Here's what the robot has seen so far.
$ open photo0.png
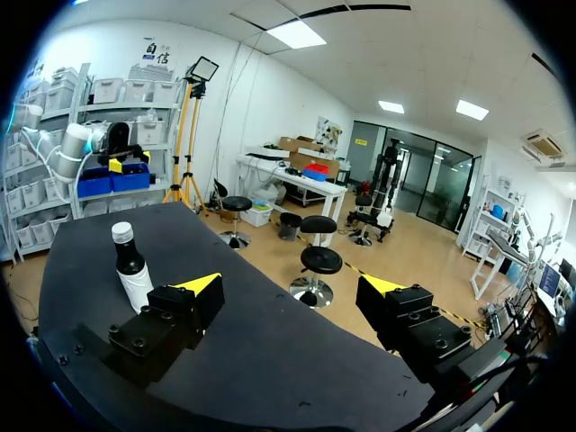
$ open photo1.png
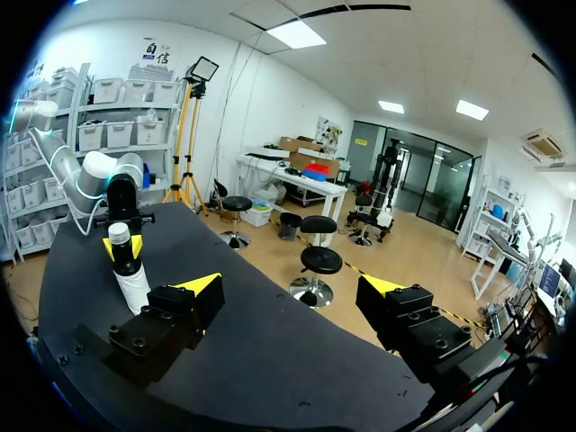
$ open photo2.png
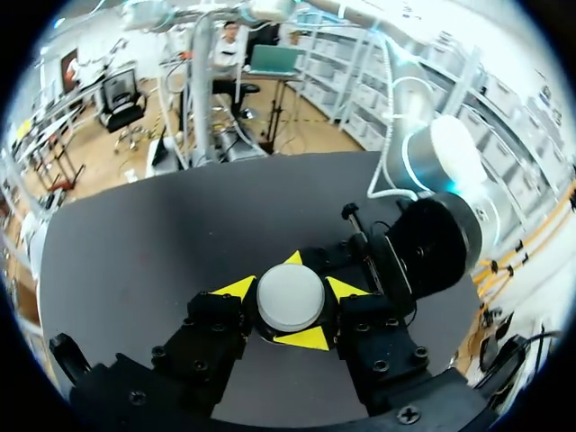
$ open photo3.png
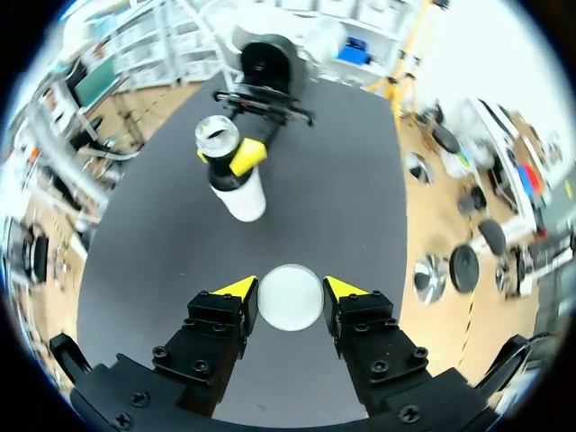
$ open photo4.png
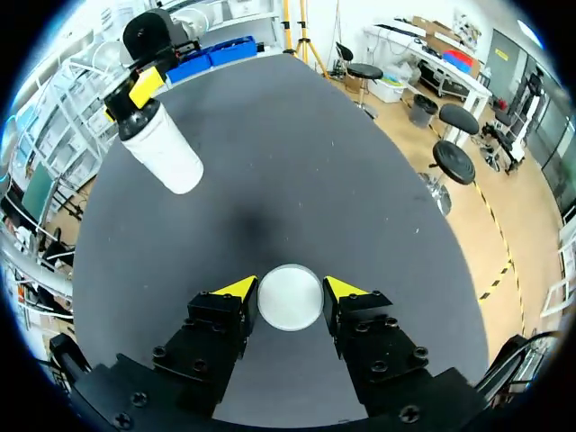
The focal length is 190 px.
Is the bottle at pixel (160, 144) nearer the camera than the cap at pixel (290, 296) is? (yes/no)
No.
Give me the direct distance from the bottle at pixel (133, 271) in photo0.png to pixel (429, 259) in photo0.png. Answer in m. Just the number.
3.45
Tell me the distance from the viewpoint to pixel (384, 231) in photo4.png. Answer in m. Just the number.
0.19
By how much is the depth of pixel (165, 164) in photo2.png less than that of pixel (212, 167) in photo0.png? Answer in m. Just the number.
1.54
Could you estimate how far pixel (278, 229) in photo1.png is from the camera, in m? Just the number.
2.55
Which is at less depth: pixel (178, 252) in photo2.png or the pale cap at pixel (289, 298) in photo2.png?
pale cap at pixel (289, 298) in photo2.png
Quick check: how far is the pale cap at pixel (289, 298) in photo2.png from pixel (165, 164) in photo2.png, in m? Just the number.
1.26
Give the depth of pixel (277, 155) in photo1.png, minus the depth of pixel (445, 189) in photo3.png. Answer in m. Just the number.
0.99
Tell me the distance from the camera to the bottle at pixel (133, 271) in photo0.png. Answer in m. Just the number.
0.22
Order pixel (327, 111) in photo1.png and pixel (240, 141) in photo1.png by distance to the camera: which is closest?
pixel (240, 141) in photo1.png
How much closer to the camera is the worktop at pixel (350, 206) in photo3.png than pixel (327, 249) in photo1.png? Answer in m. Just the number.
1.14
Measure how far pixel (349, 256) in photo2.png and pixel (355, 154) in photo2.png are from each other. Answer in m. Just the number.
0.52
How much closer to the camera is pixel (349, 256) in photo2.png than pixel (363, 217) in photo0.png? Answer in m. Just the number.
2.70
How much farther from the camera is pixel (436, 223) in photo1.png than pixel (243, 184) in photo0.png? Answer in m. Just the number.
1.32
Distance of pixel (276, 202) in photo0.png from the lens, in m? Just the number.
3.31
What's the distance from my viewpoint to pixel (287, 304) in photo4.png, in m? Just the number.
0.09
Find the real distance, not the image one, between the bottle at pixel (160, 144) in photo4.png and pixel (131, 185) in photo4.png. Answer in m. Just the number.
0.19
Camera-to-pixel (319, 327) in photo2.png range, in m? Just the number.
0.11
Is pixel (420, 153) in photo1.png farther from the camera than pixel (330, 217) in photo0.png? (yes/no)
Yes.
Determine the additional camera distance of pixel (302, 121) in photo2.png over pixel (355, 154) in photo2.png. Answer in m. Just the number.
1.69
